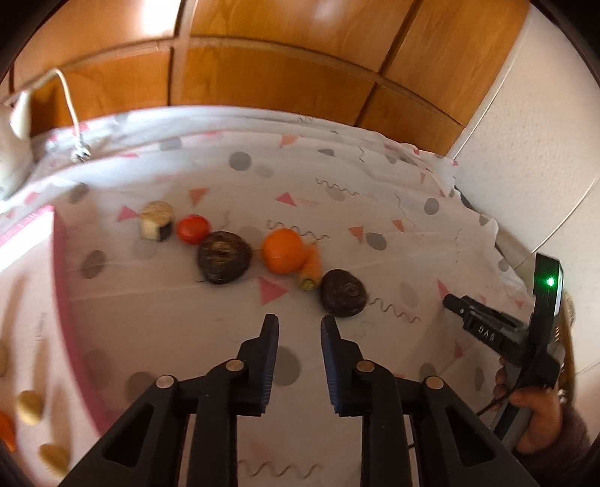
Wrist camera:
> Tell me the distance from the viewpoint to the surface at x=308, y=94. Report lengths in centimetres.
Roughly 35.1 centimetres.
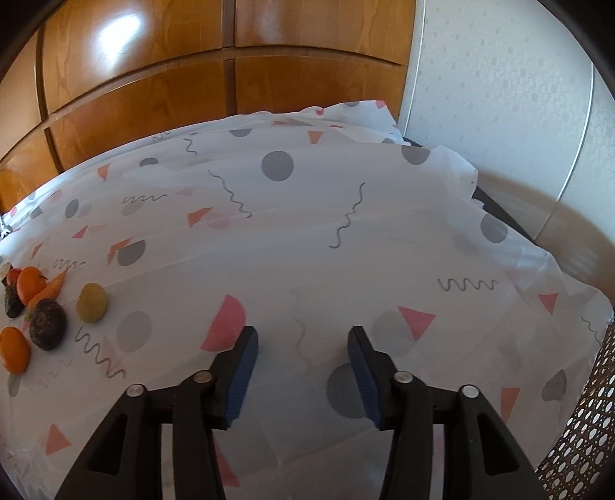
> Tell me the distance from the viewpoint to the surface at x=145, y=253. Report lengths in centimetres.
Roughly 16.3 centimetres.
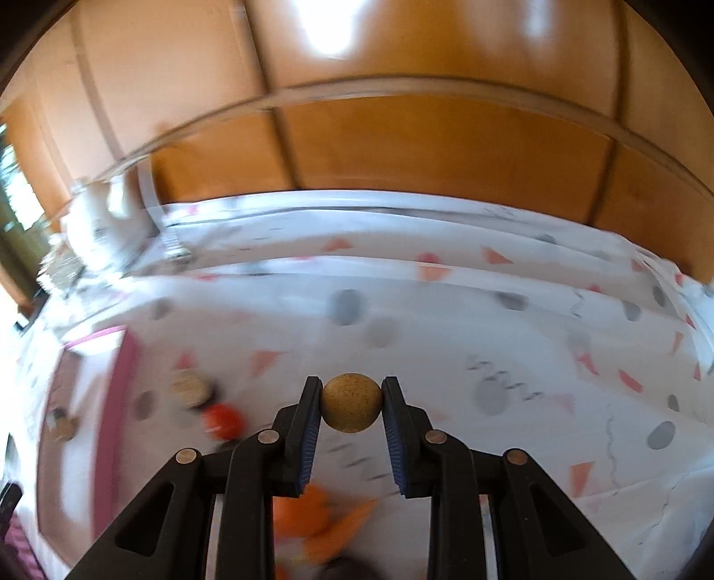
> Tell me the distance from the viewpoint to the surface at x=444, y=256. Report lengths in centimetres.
Roughly 24.7 centimetres.
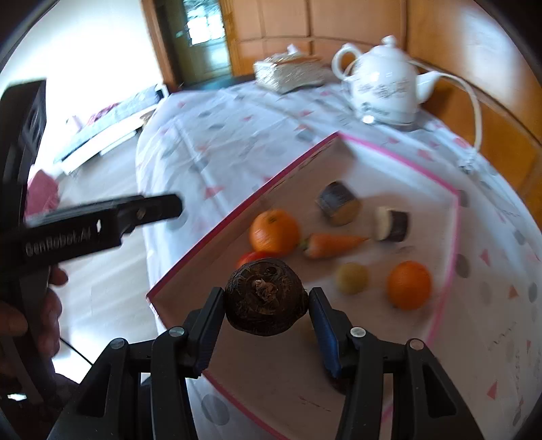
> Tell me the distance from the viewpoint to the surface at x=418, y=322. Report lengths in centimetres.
Roughly 12.6 centimetres.
